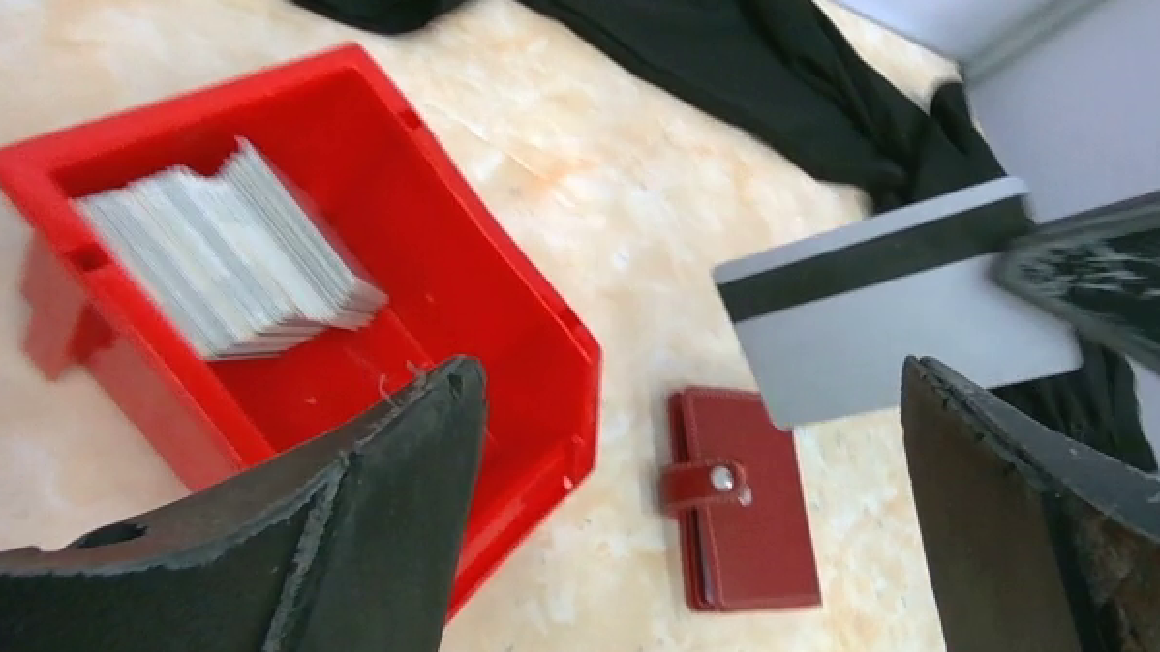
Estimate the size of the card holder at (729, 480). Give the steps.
True size ≈ 10.2 cm
Edges: (713, 390), (752, 609)
Size in pixels = √((752 − 713)² + (609 − 390)²) = 222 px
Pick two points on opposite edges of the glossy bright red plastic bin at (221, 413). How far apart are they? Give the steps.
True size ≈ 12.7 cm
Edges: (149, 440), (470, 188)
Size in pixels = √((470 − 149)² + (440 − 188)²) = 408 px
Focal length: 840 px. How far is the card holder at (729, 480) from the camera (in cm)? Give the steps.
Depth = focal length × true size ÷ size in pixels = 840 × 10.2 ÷ 222 = 38.6 cm
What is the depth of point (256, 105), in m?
0.26
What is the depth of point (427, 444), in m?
0.11
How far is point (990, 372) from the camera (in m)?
0.22
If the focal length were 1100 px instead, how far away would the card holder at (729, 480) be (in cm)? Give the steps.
Depth = focal length × true size ÷ size in pixels = 1100 × 10.2 ÷ 222 = 50.5 cm
